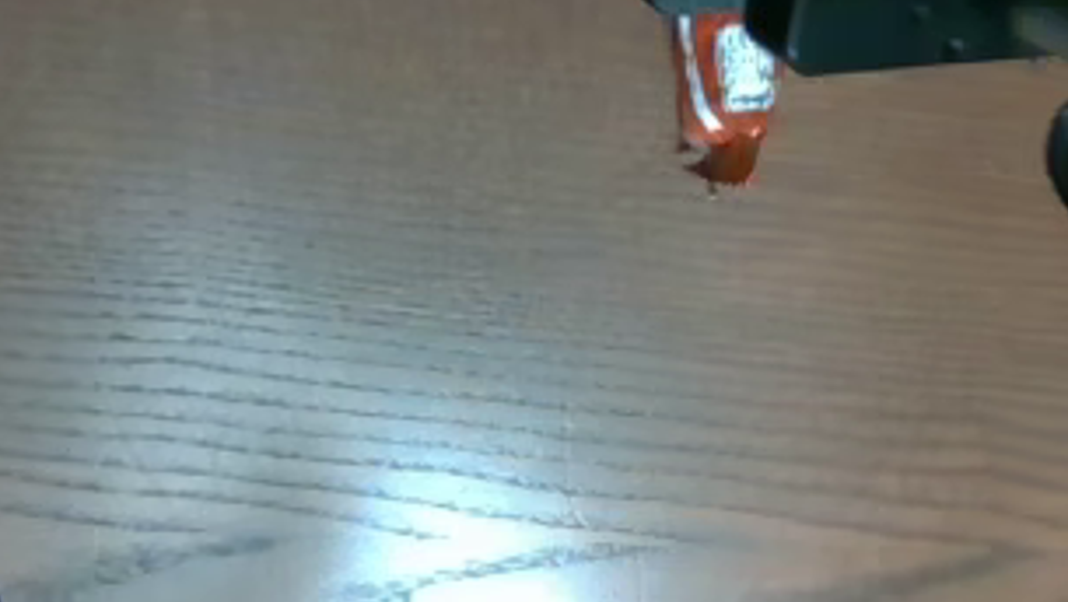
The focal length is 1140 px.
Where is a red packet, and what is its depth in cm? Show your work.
Location: (726, 68)
Edges: (681, 99), (775, 99)
Span in pixels = 775 - 681 = 94 px
Real span ≈ 2.2 cm
Distance = focal length * real span / span in pixels = 1140 * 2.2 / 94 = 26.7 cm
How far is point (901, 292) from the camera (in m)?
0.32
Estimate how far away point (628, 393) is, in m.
0.31
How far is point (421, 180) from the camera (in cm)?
29.3
